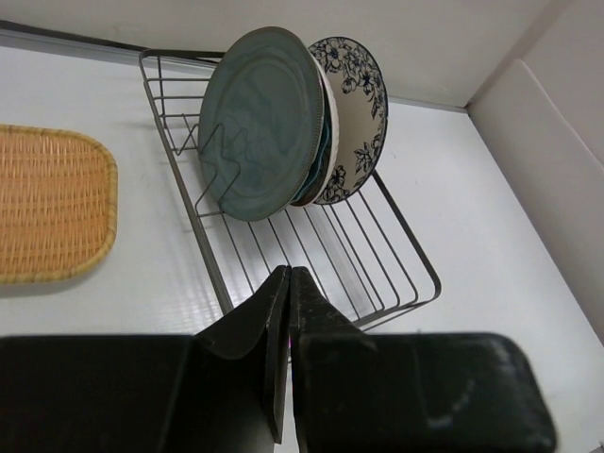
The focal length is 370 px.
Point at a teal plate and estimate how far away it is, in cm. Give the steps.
Position in the image: (262, 109)
Edges: (244, 220), (276, 27)
Apparent span = sqrt((276 - 244)**2 + (220 - 27)**2) = 196 px
Physical span ~ 21.8 cm
Depth = focal length * physical span / apparent span = 370 * 21.8 / 196 = 41.2 cm
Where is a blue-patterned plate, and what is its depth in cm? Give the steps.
Position in the image: (353, 71)
Edges: (347, 38), (353, 193)
Apparent span = sqrt((353 - 347)**2 + (193 - 38)**2) = 155 px
Physical span ~ 18.6 cm
Depth = focal length * physical span / apparent span = 370 * 18.6 / 155 = 44.4 cm
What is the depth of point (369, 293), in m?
0.524
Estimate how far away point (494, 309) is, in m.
0.607
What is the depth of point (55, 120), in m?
0.471
